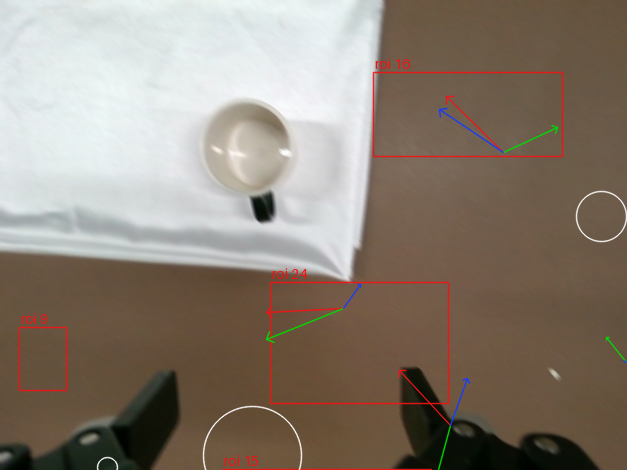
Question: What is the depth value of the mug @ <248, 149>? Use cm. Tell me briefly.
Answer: 46.0 cm or so.

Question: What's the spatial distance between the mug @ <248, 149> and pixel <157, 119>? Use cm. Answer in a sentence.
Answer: It's about 11.7 cm.

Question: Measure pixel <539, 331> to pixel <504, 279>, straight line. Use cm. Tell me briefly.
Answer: Looks like 8.6 cm.

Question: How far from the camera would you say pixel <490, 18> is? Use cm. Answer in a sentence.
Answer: It's about 43.3 cm away.

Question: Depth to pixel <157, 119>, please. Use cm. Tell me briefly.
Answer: 45.8 cm or so.

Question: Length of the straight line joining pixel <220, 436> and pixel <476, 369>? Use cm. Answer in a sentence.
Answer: The distance is about 35.9 cm.

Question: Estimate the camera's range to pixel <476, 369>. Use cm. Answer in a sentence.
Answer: Pixel <476, 369> sits about 49.8 cm away.

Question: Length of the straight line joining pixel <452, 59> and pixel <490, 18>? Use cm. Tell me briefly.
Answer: roughly 6.1 cm

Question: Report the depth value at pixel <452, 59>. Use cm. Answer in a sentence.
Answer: I'd estimate 44.1 cm.

